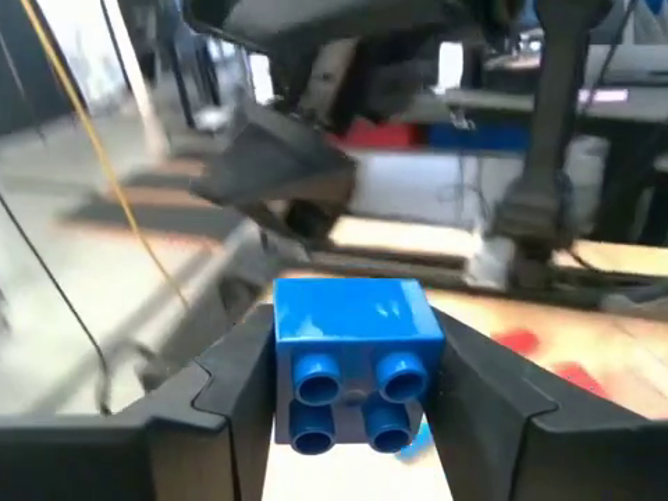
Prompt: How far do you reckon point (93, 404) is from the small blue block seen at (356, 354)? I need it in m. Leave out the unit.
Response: 1.843

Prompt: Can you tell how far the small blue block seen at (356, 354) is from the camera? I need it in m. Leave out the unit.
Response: 0.086

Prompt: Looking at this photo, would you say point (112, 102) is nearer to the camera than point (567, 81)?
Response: No.

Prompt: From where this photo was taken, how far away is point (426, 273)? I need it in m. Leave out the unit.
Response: 0.674

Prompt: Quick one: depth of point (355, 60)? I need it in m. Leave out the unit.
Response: 0.184

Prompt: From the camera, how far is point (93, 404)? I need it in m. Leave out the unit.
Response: 1.601

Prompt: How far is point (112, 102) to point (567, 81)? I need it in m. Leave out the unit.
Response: 4.922

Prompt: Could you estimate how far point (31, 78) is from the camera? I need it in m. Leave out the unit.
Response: 3.756

